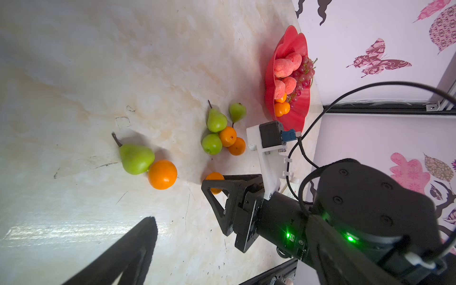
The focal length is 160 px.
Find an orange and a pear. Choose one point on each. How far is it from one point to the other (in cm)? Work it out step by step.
Orange: at (162, 175), depth ≈ 18.1 cm
Pear: at (136, 155), depth ≈ 16.2 cm
Difference in the image plane ≈ 2.9 cm
Depth difference = 18.1 − 16.2 = 1.9 cm
Straight-line distance = √(difference in the image plane² + depth difference²) = √(2.9² + 1.9²) = 3.5 cm
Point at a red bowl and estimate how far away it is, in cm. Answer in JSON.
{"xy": [293, 43], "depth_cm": 39.6}
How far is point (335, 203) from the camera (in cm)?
11.8
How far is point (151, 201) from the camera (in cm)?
20.3
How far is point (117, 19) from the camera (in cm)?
15.8
